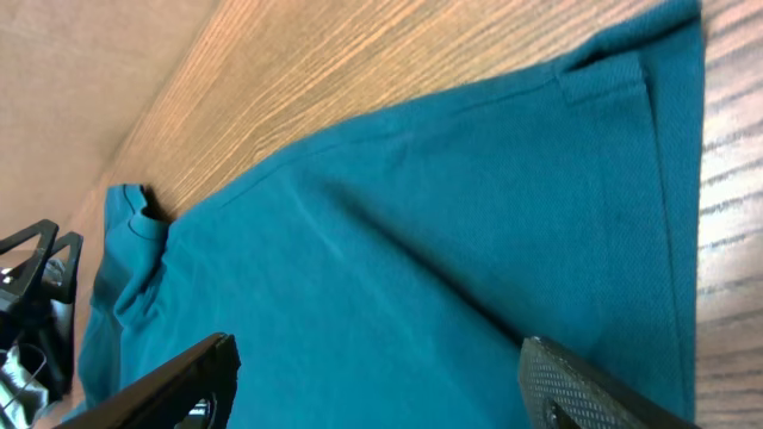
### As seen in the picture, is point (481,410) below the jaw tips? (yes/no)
yes

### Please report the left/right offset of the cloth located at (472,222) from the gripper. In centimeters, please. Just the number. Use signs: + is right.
4

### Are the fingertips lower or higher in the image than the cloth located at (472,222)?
lower

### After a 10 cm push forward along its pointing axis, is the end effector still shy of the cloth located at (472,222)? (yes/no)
no

